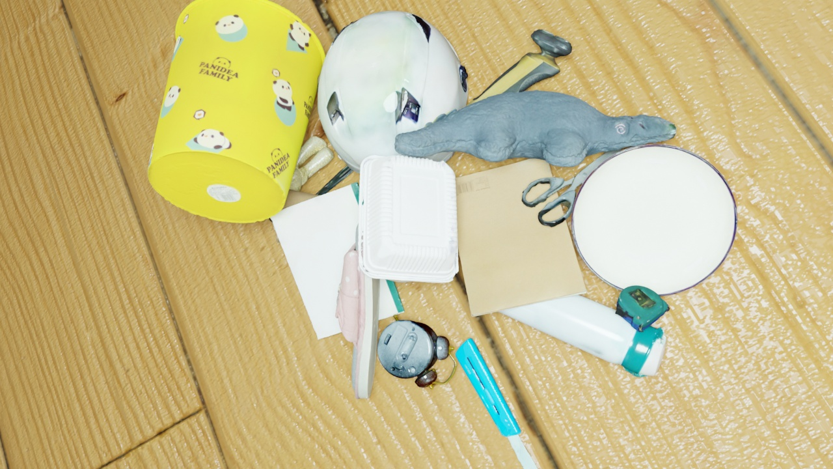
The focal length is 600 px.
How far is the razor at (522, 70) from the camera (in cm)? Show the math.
Edge pixels: (539, 29), (475, 102)
Actual span parallel to the image plane ≈ 13.8 cm
Span in the image = √((539 − 475)² + (102 − 29)²) = 97 px
Depth = focal length × actual span / span in the image = 600 × 13.8 / 97 = 85.4 cm
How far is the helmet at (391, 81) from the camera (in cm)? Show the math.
Edge pixels: (321, 127), (446, 38)
Actual span parallel to the image plane ≈ 22.1 cm
Span in the image = √((446 − 321)² + (127 − 38)²) = 153 px
Depth = focal length × actual span / span in the image = 600 × 22.1 / 153 = 86.7 cm
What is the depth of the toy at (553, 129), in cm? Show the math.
Edge pixels: (396, 148), (674, 127)
Actual span parallel to the image plane ≈ 37.4 cm
Span in the image = √((674 − 396)² + (148 − 127)²) = 279 px
Depth = focal length × actual span / span in the image = 600 × 37.4 / 279 = 80.4 cm
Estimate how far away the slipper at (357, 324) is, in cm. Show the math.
Edge pixels: (356, 230), (356, 397)
Actual span parallel to the image plane ≈ 23.8 cm
Span in the image = 397 − 230 = 167 px
Depth = focal length × actual span / span in the image = 600 × 23.8 / 167 = 85.5 cm
